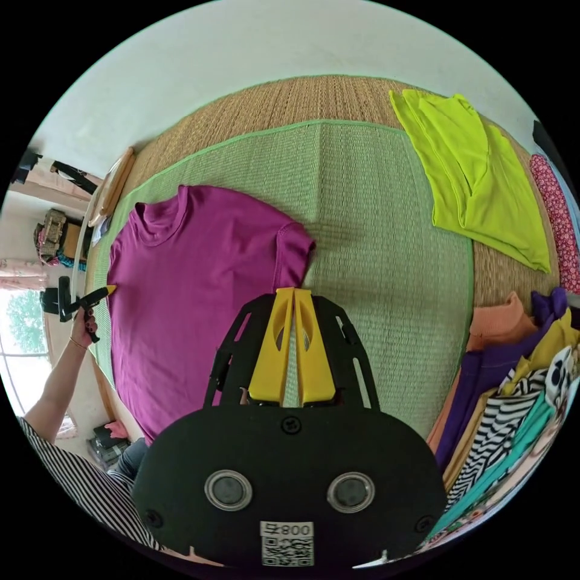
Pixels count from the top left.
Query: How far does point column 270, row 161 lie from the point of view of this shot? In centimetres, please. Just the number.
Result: 27.6
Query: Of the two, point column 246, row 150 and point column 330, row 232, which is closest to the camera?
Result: point column 330, row 232
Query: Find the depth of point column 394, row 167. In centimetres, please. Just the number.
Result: 20.8
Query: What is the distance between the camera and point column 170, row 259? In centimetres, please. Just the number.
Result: 33.4
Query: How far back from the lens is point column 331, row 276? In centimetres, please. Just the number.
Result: 23.5
